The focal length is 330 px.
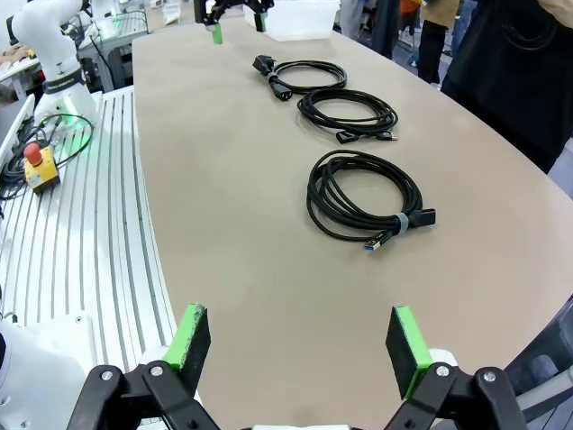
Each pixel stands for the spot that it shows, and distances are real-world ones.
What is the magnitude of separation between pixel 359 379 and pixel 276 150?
31.0 cm

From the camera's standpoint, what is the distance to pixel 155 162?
42.1 cm

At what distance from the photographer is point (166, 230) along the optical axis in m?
0.339

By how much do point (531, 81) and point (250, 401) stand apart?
794 millimetres

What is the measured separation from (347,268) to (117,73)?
2551 millimetres

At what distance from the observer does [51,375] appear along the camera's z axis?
0.892 feet

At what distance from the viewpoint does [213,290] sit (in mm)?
290

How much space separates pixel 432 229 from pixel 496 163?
0.221 meters

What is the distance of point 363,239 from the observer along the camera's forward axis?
13.00 inches

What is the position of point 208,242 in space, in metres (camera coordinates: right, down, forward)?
(-0.080, 0.028, 0.330)

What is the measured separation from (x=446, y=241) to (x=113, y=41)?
78.18 inches

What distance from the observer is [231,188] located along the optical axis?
1.261 ft

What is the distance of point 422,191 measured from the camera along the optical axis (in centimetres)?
38.9

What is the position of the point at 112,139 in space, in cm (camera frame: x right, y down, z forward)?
(-43.9, -19.3, 73.1)

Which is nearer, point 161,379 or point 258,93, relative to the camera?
point 161,379

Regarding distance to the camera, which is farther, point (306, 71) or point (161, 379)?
point (306, 71)

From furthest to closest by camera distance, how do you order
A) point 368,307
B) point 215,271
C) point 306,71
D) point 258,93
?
point 306,71
point 258,93
point 215,271
point 368,307

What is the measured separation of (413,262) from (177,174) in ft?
0.985

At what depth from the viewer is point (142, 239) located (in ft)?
1.688

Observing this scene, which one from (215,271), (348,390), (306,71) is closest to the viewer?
(348,390)

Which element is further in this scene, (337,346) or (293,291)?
(293,291)

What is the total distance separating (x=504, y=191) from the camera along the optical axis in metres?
0.398

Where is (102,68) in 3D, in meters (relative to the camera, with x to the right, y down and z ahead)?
(-1.095, -0.879, 1.595)
